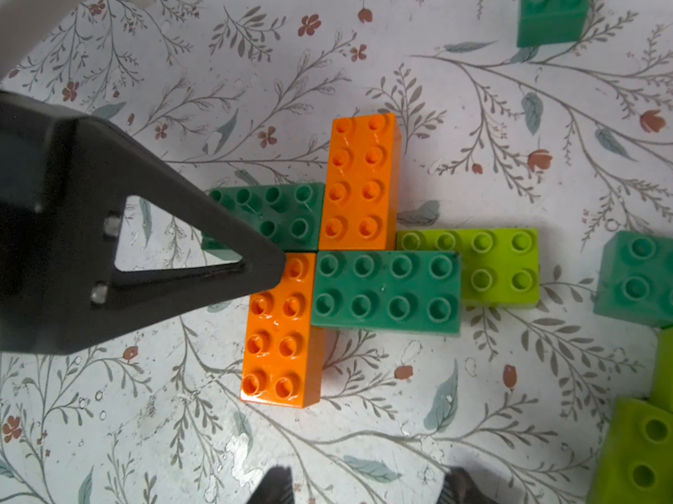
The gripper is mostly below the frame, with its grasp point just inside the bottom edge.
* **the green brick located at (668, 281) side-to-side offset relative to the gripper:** 119 mm to the right
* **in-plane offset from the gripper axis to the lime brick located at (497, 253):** 57 mm to the right / 20 mm up
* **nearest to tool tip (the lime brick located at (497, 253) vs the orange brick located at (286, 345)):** the orange brick
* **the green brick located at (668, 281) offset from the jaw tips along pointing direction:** 73 mm
